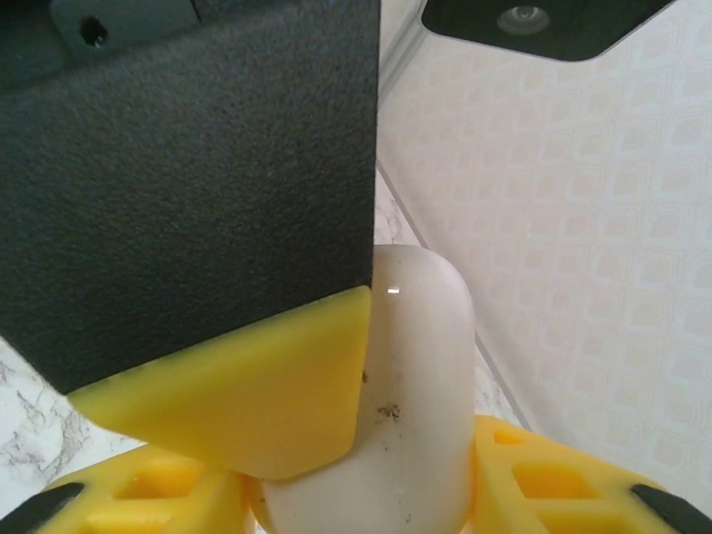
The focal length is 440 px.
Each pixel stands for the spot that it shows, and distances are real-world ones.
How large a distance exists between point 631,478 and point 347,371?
0.150 ft

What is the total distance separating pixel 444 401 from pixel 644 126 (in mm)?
530

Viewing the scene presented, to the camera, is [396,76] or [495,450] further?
[396,76]

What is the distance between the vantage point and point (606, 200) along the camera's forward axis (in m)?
0.507

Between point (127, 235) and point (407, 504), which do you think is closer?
point (127, 235)

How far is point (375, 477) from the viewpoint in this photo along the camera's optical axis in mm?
73

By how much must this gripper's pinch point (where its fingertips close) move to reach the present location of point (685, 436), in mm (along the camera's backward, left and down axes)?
(-354, -339, 136)

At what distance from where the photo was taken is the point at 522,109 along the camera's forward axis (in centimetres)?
59.2

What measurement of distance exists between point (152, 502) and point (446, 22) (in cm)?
10.5

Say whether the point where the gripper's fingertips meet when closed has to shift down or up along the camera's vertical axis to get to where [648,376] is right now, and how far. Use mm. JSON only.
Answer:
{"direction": "down", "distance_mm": 80}

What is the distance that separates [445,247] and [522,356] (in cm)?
20.5

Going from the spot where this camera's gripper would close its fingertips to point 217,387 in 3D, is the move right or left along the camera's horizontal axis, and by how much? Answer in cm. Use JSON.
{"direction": "left", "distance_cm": 1.8}

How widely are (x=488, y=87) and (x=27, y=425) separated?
65.3cm

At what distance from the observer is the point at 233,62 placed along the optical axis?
1.77 inches

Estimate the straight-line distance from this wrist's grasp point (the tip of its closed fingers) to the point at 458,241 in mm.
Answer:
613

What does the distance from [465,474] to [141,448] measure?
0.179ft

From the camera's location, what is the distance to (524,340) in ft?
1.947

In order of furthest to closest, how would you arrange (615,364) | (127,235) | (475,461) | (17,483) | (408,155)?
1. (408,155)
2. (615,364)
3. (17,483)
4. (475,461)
5. (127,235)

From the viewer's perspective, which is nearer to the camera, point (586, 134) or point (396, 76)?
point (586, 134)

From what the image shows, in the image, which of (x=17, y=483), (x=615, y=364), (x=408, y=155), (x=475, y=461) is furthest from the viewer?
(x=408, y=155)

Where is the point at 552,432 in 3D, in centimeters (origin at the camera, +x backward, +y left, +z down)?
(-56.2, -25.3, 20.9)

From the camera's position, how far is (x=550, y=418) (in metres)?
0.565

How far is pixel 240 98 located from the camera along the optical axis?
46 mm

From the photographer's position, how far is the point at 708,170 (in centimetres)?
43.2

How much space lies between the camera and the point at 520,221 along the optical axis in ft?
1.952

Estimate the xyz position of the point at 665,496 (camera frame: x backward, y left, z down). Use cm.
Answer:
(-6.0, -4.3, 3.1)

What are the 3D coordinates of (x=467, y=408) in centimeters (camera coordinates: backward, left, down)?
(-8.0, -2.0, 2.5)
